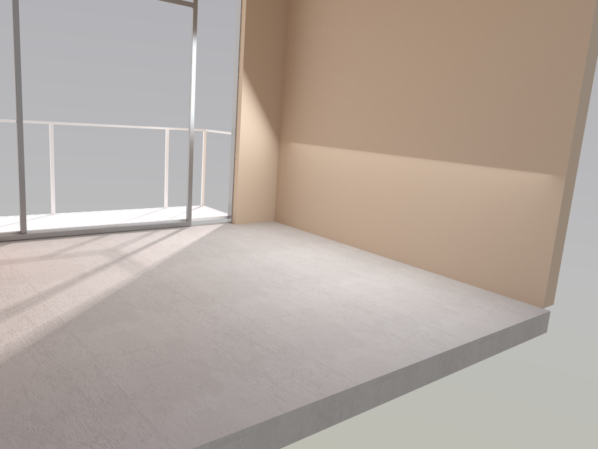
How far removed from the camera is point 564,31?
3739 mm

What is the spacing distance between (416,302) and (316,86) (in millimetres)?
2932

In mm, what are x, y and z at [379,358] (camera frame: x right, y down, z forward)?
(461, 763, 2950)

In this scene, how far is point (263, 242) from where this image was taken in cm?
545

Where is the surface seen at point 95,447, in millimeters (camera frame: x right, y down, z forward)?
(-790, 865, 2010)

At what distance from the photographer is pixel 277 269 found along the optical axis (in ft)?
14.8

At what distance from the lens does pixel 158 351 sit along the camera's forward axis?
9.34 ft

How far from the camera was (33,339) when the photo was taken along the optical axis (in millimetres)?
2880

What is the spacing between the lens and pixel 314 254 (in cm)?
513

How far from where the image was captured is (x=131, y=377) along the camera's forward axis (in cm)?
254

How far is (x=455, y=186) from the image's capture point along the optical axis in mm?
4528

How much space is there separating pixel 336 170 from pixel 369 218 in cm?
70

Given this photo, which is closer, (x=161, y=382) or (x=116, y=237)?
(x=161, y=382)

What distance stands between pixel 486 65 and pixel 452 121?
20.8 inches

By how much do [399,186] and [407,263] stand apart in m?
0.75

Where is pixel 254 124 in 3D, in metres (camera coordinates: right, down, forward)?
(-0.53, -1.18, 6.14)

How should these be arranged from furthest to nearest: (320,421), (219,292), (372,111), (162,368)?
1. (372,111)
2. (219,292)
3. (162,368)
4. (320,421)

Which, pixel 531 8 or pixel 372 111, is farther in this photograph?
pixel 372 111

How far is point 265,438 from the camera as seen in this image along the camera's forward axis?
7.51ft

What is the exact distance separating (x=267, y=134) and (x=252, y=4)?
1.47 metres

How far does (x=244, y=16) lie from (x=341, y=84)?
1.38 meters

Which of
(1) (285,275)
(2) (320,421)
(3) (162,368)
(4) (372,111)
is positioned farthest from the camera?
(4) (372,111)

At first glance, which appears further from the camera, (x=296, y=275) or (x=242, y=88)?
(x=242, y=88)
